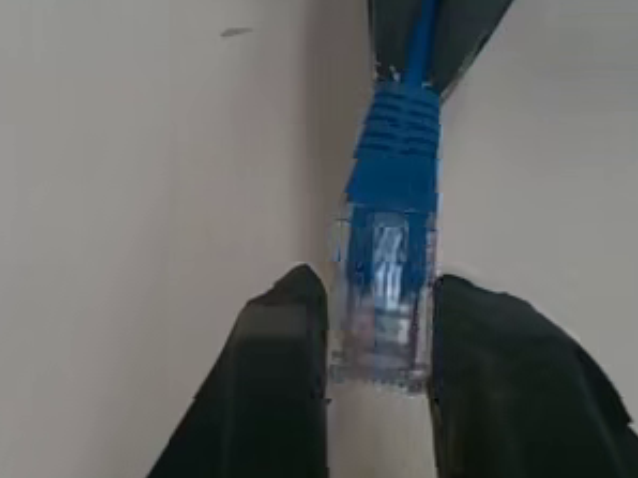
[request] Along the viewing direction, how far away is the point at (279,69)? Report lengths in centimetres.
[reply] 17.5
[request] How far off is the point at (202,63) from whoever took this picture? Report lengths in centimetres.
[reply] 17.7
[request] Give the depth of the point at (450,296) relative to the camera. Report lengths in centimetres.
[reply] 9.2
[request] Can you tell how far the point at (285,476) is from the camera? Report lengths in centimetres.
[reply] 6.5
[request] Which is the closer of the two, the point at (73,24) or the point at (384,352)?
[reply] point at (384,352)
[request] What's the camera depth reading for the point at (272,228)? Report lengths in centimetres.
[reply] 15.7
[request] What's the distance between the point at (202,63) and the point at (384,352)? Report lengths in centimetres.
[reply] 9.9
